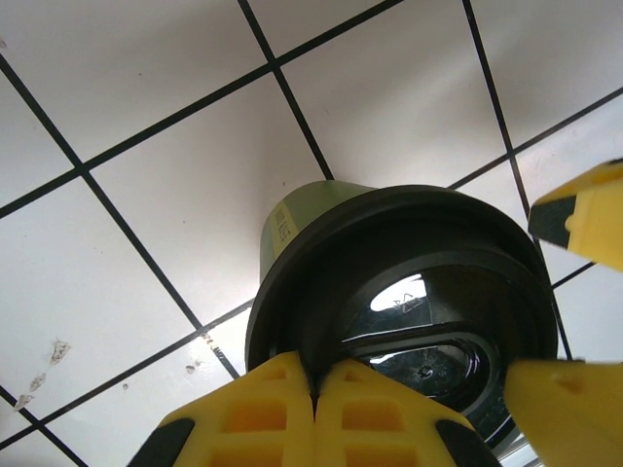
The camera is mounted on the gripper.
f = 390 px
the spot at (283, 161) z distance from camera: 192mm.
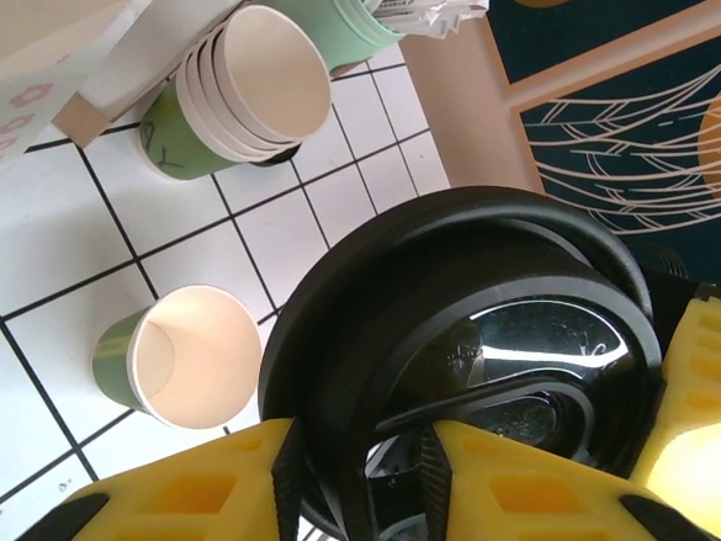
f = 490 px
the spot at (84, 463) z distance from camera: 335mm.
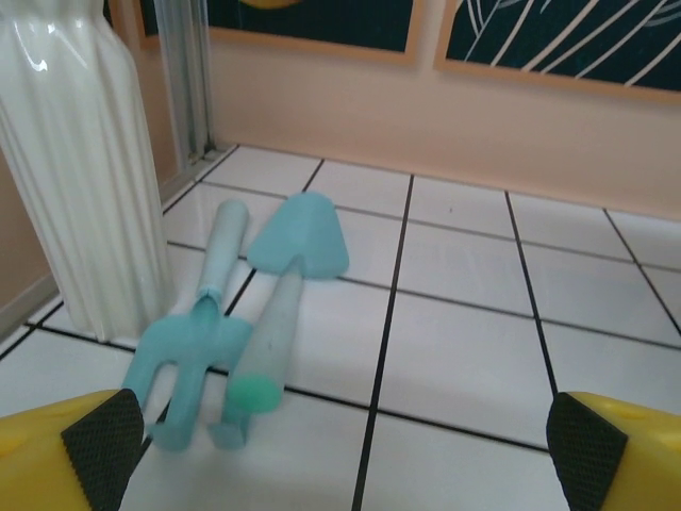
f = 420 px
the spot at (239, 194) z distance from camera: 390mm.
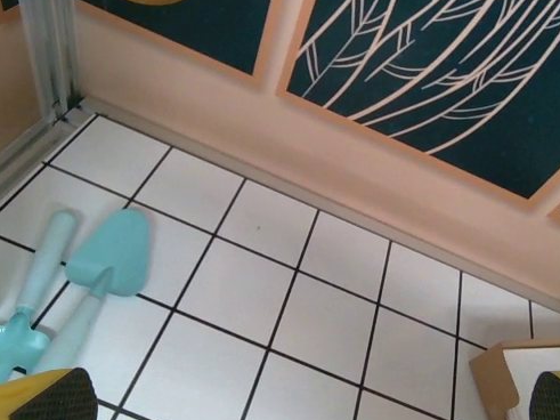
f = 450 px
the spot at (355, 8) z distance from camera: 430mm.
